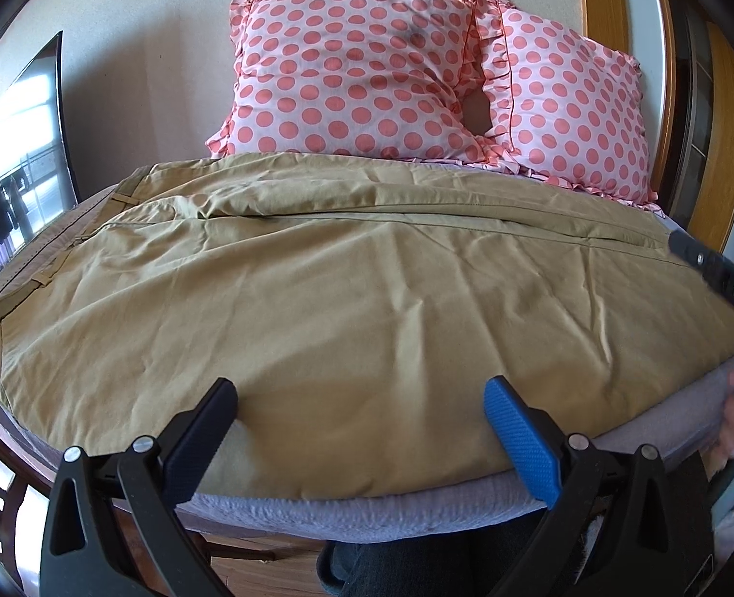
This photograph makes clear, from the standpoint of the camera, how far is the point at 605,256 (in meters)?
0.218

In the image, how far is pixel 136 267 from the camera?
181 mm

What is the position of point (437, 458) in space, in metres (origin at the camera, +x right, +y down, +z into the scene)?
(0.026, 0.058, 0.094)

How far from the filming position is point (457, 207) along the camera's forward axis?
23.9 cm

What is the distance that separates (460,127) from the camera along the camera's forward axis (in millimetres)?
437

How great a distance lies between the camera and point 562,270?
19.3 cm

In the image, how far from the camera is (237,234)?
0.705ft

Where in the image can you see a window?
(19,166)

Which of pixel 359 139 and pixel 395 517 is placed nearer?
pixel 395 517

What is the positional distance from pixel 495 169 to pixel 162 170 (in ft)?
1.693

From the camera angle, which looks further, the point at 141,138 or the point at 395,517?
the point at 141,138

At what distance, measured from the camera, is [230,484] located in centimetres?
8.4

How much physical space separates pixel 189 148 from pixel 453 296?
0.703 metres

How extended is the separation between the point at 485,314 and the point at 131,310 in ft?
0.677

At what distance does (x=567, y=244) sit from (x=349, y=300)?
0.693ft

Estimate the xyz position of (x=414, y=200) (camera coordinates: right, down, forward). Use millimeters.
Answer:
(40, -81, 236)

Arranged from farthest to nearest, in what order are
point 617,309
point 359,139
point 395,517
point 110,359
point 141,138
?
point 141,138, point 359,139, point 617,309, point 110,359, point 395,517

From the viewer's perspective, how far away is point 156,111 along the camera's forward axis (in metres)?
0.475
